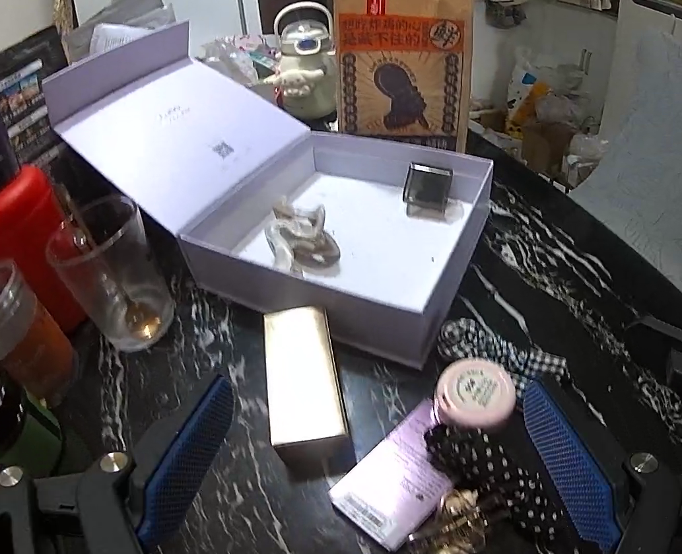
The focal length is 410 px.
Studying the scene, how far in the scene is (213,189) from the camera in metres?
0.368

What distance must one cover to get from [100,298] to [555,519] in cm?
33.6

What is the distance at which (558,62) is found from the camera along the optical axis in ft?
5.976

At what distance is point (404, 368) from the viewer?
0.283 metres

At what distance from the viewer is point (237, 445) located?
0.820 feet

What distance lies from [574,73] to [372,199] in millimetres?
2085

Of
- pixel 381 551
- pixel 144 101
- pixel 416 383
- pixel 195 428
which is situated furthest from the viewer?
pixel 144 101

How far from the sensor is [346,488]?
0.207 metres

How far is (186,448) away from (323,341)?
0.180 metres

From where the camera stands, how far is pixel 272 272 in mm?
290

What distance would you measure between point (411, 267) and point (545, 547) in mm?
250

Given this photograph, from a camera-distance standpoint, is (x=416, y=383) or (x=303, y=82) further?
(x=303, y=82)

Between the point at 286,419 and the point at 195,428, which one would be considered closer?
the point at 195,428

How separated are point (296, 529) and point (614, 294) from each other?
31.8 cm

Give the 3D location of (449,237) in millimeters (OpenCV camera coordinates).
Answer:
(104, -38, 378)

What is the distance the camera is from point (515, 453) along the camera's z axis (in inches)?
8.74

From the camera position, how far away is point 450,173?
0.384 meters

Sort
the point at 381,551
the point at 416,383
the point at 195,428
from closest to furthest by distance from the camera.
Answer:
1. the point at 195,428
2. the point at 381,551
3. the point at 416,383

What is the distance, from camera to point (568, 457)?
76mm

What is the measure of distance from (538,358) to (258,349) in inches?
8.12

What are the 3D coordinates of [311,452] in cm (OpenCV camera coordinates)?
(-1.9, 10.3, 22.2)

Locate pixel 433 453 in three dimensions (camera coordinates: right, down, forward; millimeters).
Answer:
(49, 98, 205)

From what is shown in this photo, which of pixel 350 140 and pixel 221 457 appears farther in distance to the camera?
pixel 350 140
